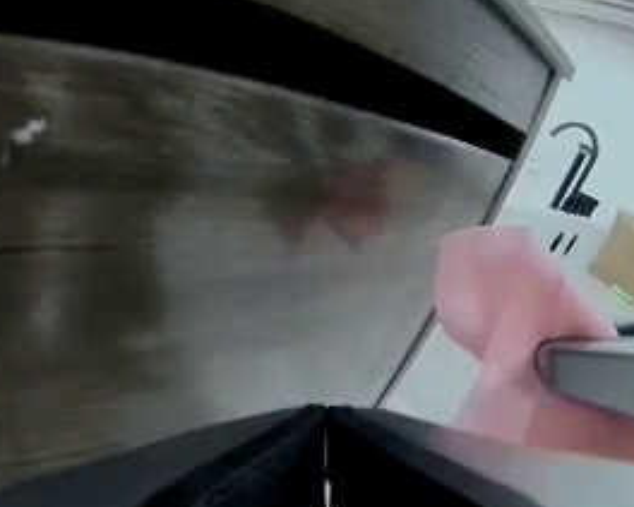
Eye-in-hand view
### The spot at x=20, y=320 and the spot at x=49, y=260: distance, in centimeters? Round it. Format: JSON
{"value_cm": 3}

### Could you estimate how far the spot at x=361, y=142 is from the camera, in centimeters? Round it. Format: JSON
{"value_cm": 16}

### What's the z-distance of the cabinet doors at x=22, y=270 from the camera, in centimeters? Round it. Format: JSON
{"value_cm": 10}

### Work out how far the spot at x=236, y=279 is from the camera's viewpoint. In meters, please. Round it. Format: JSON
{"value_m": 0.16}

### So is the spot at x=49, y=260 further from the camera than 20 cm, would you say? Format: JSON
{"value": false}

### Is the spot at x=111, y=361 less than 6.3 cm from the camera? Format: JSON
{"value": false}

